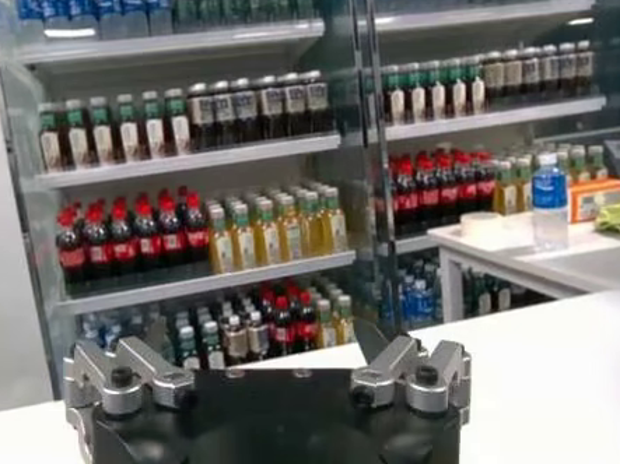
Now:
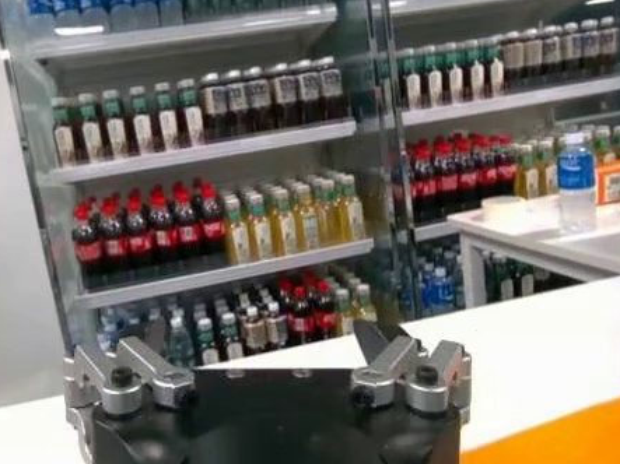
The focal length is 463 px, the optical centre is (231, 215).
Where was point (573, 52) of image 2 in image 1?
[550, 73]
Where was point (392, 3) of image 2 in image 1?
[378, 20]
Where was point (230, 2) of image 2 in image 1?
[219, 14]
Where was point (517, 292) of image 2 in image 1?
[494, 306]
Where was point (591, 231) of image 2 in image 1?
[563, 249]
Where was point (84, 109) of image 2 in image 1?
[71, 115]
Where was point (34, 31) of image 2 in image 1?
[23, 36]
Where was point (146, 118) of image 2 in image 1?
[133, 125]
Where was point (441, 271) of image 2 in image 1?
[421, 284]
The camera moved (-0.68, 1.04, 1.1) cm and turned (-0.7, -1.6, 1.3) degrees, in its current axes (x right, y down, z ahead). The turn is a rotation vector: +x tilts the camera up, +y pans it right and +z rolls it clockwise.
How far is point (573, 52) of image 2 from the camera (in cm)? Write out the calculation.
In image 1: (550, 73)
Lens distortion: small
Corrected for the turn = (550, 73) rotated by (0.7, 1.6, -1.3) degrees = (567, 56)
Parallax in x = 567 - 573 = -6 px, too small to triangulate
Estimated depth: about 147.5 cm
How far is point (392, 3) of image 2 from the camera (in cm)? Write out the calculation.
In image 1: (378, 20)
Lens distortion: small
Corrected for the turn = (378, 20) rotated by (0.7, 1.6, -1.3) degrees = (389, 8)
Parallax in y = 8 - 3 = 5 px, too small to triangulate
Estimated depth: about 136.1 cm
